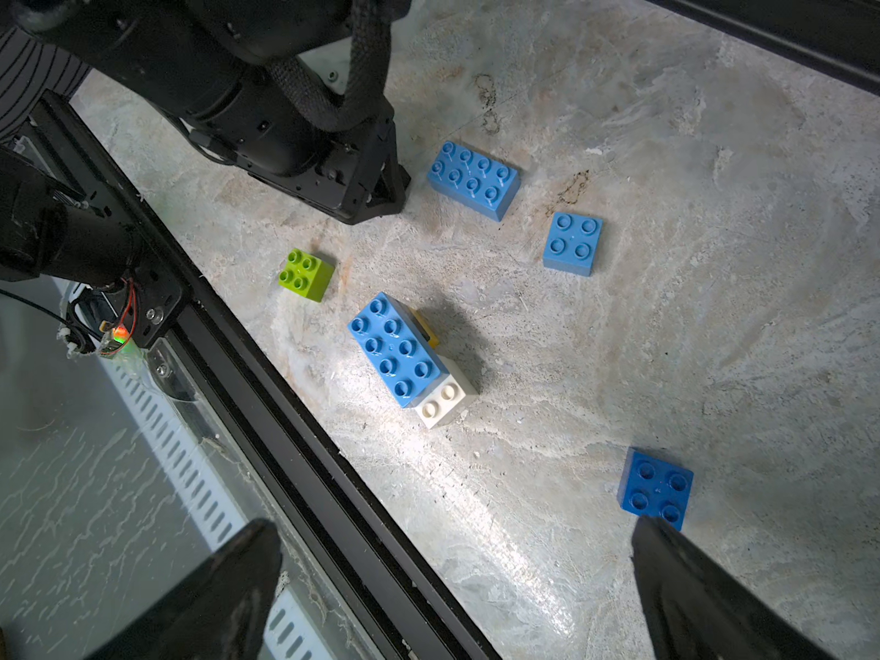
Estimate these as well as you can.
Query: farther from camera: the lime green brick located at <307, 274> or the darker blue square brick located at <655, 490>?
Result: The lime green brick is the farther one.
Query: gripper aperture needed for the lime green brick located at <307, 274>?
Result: 1.4 in, roughly.
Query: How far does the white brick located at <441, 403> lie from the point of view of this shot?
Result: 9.1 in.
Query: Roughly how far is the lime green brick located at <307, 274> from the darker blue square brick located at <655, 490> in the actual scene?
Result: ~10.7 in
